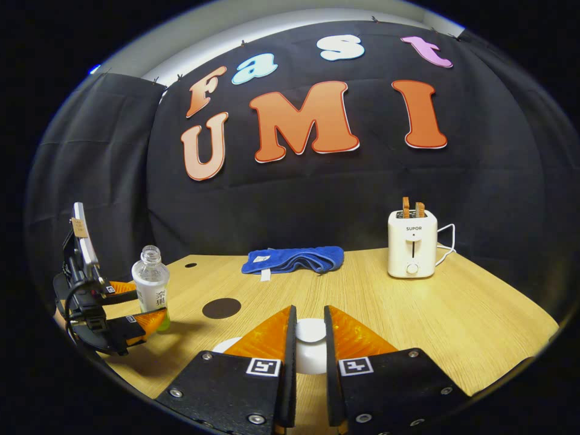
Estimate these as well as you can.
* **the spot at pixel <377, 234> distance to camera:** 576 millimetres.
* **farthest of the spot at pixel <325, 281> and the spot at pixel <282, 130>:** The spot at pixel <282, 130>.
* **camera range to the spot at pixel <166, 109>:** 821 millimetres.
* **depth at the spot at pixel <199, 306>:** 389 millimetres.
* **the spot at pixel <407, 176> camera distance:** 485 millimetres.
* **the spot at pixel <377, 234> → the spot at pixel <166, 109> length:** 1360 millimetres.
